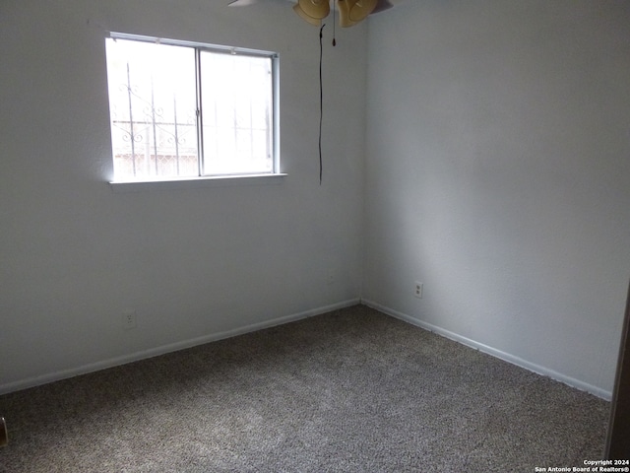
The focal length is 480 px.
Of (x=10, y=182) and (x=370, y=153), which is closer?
(x=10, y=182)

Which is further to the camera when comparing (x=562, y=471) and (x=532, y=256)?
(x=532, y=256)

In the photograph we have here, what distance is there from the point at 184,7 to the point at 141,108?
0.65 metres

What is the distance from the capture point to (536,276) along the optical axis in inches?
111

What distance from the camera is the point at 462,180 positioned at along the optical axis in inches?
124

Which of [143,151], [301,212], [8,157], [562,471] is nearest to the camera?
[562,471]

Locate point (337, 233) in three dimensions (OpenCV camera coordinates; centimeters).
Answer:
(17, -3, 381)

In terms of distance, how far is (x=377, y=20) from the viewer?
357 centimetres

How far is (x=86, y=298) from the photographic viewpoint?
278cm

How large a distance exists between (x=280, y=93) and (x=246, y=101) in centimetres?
24

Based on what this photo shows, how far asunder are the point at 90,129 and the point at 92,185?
0.31 metres

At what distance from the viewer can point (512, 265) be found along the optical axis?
9.63 ft

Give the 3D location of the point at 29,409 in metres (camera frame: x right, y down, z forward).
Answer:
(-1.44, 0.87, 2.44)

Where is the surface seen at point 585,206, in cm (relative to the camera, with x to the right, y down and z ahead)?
(143, -16, 256)

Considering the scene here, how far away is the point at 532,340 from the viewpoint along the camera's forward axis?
289cm

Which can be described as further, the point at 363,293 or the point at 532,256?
the point at 363,293

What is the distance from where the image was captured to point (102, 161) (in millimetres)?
2715

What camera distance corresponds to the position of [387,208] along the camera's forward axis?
3.73 metres

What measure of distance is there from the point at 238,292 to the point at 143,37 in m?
1.70

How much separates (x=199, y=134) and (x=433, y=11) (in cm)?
173

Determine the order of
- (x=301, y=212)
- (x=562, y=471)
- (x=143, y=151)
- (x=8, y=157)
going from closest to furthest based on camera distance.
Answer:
1. (x=562, y=471)
2. (x=8, y=157)
3. (x=143, y=151)
4. (x=301, y=212)

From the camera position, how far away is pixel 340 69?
3.58 metres

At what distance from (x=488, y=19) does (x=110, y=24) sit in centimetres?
216
